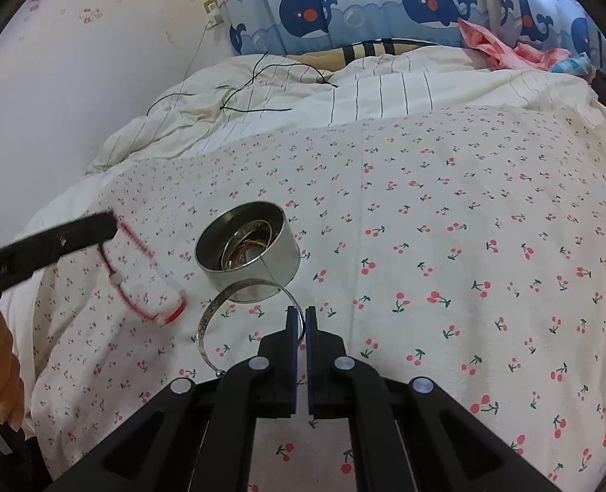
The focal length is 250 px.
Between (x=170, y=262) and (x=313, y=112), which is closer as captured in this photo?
(x=170, y=262)

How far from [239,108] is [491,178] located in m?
0.717

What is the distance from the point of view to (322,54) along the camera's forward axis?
2.337ft

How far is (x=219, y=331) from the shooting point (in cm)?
21.0

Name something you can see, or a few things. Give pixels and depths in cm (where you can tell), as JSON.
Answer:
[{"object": "red braided cord bracelet", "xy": [138, 278]}, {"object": "thin silver metal open bangle", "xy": [242, 306]}, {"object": "cherry-print bedsheet", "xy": [442, 234], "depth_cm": 19.9}, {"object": "round silver metal tin", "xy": [249, 255]}]

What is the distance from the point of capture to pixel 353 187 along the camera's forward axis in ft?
0.952

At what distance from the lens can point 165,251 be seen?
1.042ft

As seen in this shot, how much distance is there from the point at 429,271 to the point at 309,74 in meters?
0.826

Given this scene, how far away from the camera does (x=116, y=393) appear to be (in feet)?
0.588

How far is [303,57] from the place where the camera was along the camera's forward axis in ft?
2.401

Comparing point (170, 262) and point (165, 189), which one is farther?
point (165, 189)

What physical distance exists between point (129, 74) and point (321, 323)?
3.643 feet

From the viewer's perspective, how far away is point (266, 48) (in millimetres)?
773

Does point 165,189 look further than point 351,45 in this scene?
No

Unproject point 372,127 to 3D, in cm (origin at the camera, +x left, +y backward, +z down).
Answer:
(-11.6, -37.3, -19.9)

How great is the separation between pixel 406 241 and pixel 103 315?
16.64 inches

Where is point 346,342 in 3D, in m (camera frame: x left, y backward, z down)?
(-0.032, -0.169, 0.069)

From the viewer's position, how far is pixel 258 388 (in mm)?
69
